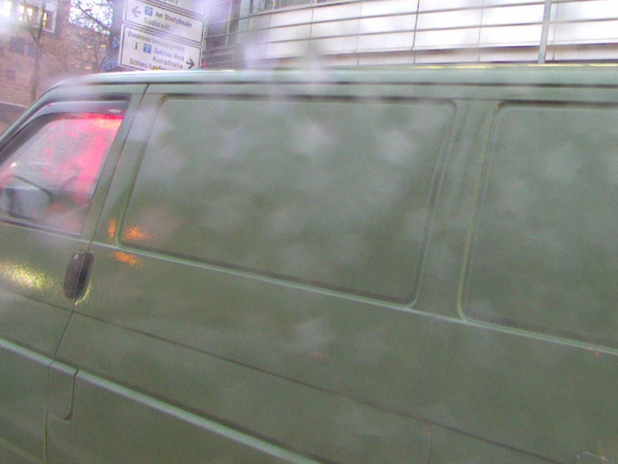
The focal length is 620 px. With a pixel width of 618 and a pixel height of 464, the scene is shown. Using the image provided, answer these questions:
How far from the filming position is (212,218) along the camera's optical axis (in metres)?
1.90

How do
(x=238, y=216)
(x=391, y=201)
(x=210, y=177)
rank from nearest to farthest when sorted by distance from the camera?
(x=391, y=201)
(x=238, y=216)
(x=210, y=177)

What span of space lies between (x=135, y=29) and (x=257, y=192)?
15.3 meters

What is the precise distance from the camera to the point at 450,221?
1.35 m

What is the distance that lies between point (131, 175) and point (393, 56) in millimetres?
1020

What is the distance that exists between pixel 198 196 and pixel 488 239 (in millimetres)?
976

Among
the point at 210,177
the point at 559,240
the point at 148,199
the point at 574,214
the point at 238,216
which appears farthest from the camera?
the point at 148,199

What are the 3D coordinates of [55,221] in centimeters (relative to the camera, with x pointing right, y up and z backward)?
(-108, 4, -280)

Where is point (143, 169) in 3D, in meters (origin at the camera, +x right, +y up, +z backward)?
(-0.55, 0.20, -2.16)

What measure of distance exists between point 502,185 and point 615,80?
0.34 m

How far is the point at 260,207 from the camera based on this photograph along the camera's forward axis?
1670 millimetres

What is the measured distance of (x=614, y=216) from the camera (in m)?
1.31

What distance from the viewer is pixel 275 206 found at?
1.82 m

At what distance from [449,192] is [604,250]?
0.36 m

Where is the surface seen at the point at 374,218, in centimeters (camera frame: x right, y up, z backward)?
(16, 3, -150)

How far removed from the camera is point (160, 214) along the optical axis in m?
2.06

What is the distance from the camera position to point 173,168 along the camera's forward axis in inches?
83.4

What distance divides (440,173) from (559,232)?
0.31 meters

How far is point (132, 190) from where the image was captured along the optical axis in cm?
216

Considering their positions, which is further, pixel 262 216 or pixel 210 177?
pixel 210 177

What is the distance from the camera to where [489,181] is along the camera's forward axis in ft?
4.42

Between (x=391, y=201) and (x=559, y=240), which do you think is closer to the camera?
(x=559, y=240)

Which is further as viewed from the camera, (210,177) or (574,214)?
(210,177)
